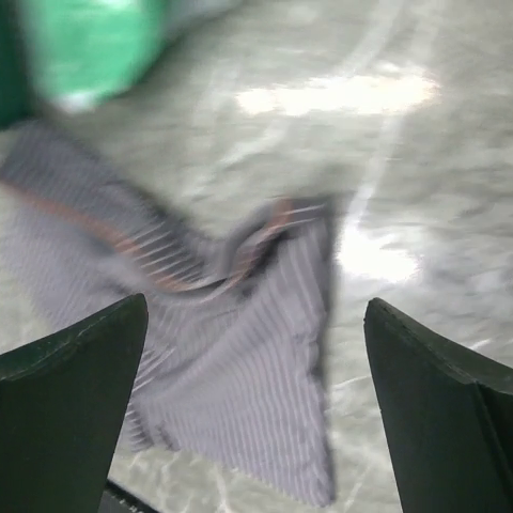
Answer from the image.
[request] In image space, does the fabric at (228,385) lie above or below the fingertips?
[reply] Below
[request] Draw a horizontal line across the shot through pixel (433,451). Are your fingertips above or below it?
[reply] Above
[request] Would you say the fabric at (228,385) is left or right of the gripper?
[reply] Left
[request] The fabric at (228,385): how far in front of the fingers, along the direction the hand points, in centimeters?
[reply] 3.9 cm
